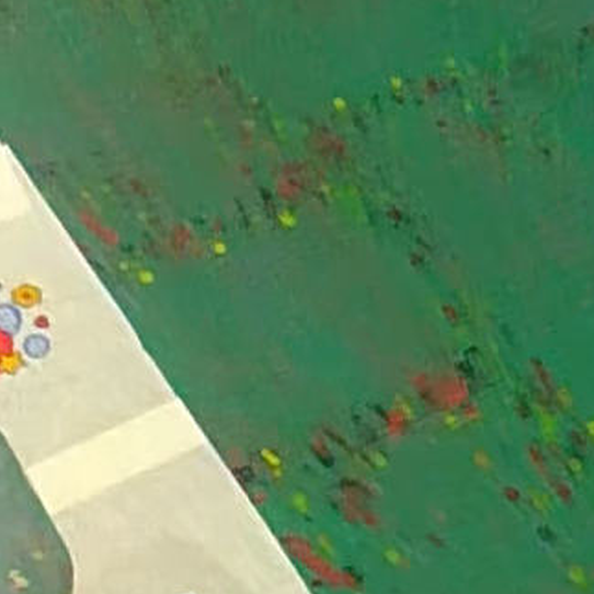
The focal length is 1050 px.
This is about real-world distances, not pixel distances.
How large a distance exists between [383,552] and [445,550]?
0.124 ft

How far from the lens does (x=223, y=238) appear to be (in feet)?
2.424

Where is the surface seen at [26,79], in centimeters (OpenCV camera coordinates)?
(-22.0, -17.7, 84.3)

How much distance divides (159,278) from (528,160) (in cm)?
30.7

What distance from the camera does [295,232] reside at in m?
0.752

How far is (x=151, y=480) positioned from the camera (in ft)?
1.982

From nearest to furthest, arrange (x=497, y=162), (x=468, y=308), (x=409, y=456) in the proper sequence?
(x=409, y=456) → (x=468, y=308) → (x=497, y=162)

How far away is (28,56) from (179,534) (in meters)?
0.454

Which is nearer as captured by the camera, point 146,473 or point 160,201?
point 146,473

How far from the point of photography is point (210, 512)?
23.49 inches

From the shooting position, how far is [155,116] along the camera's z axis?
81.2cm

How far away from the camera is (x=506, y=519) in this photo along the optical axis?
0.637 m

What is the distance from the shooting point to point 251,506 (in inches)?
23.78

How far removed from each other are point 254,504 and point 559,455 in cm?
19.7

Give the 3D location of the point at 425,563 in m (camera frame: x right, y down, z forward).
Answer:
(0.073, 0.153, 0.614)

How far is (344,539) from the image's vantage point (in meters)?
0.610

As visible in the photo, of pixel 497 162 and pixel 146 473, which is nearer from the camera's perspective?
pixel 146 473

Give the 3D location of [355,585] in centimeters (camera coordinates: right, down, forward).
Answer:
(3.2, 16.2, 59.5)

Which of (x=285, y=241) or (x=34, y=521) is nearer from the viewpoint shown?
(x=34, y=521)

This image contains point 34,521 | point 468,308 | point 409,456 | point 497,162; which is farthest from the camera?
point 497,162

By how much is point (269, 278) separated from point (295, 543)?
19.1 cm

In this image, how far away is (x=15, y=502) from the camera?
0.587m
